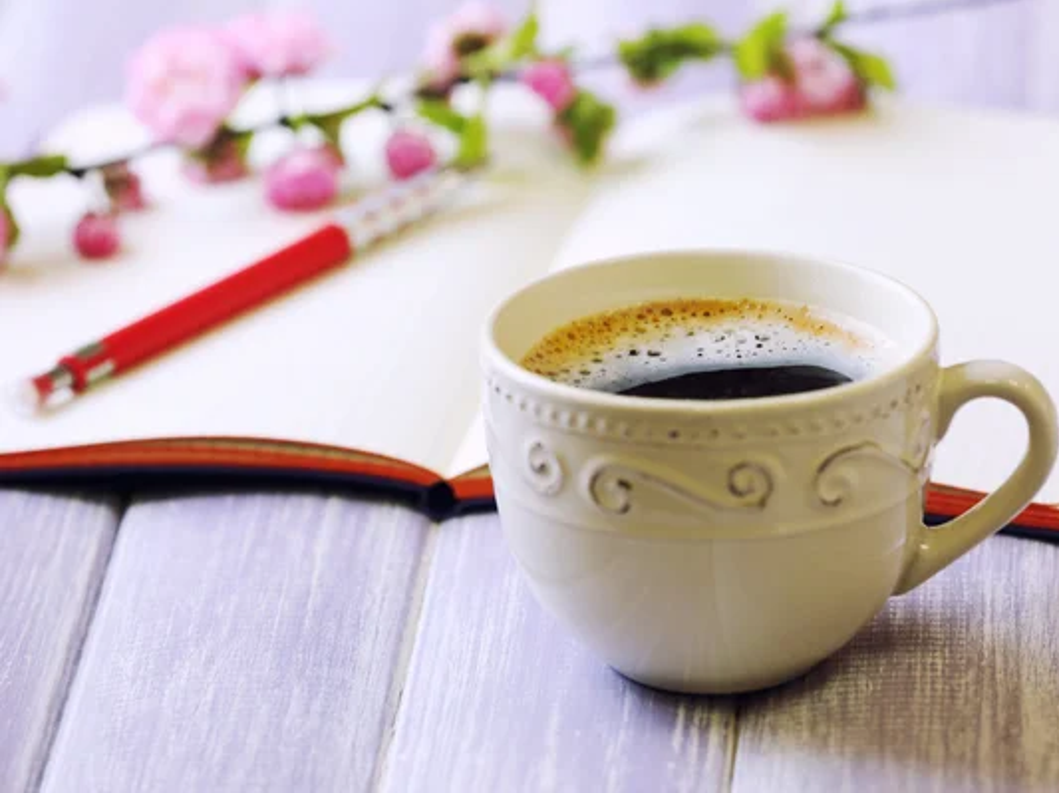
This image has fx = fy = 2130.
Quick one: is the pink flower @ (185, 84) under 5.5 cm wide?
Yes
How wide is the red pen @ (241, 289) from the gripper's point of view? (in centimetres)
1.0 cm
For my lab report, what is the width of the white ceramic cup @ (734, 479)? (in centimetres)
9.5 cm
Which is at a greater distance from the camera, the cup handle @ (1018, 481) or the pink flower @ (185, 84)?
The pink flower
